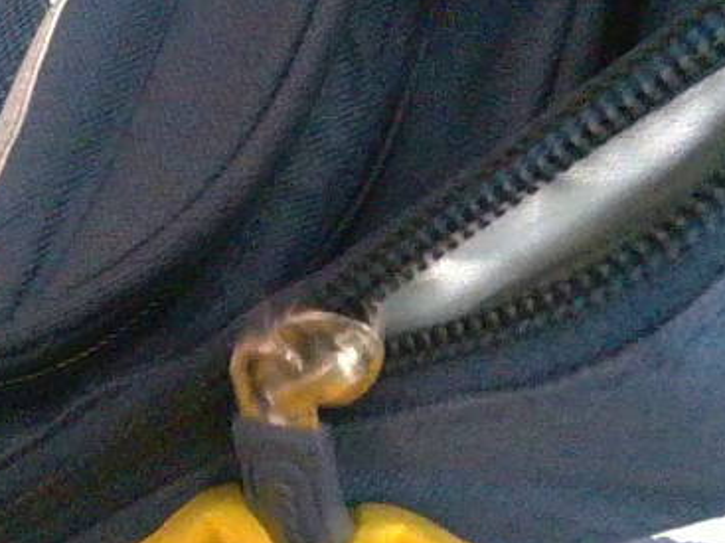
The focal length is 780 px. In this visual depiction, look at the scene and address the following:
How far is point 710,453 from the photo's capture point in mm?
88

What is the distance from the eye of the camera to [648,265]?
0.071m

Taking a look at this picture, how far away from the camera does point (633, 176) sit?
70 mm

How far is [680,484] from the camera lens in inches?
3.65

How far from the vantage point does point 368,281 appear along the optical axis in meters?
0.073

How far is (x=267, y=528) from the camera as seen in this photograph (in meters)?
0.084

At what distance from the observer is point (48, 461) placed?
97 mm

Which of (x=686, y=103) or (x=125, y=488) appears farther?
(x=125, y=488)

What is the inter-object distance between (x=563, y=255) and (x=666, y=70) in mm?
18

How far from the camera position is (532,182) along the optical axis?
0.069m

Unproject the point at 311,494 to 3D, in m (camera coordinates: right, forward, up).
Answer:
(-0.005, 0.080, -0.023)

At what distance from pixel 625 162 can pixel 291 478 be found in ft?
0.145

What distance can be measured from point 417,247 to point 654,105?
0.075ft

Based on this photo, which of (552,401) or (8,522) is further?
(8,522)

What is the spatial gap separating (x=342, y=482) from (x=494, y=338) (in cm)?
2.5

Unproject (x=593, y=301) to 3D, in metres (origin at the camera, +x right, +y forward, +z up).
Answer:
(0.021, 0.073, -0.003)

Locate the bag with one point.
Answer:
(12, 89)
